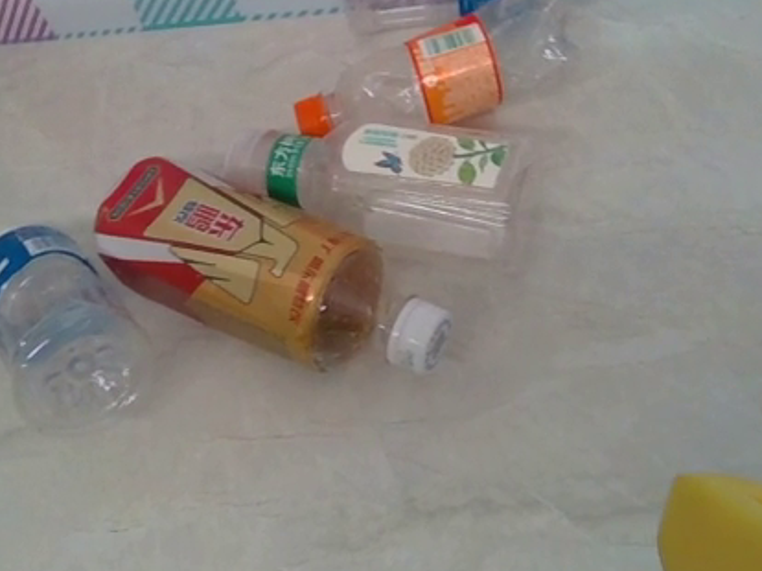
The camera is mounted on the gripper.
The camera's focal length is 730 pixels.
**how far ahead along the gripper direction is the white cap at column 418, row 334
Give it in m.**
0.187

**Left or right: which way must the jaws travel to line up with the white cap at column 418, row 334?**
right

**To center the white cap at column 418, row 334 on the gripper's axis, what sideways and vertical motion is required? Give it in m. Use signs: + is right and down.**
0.053, 0.095

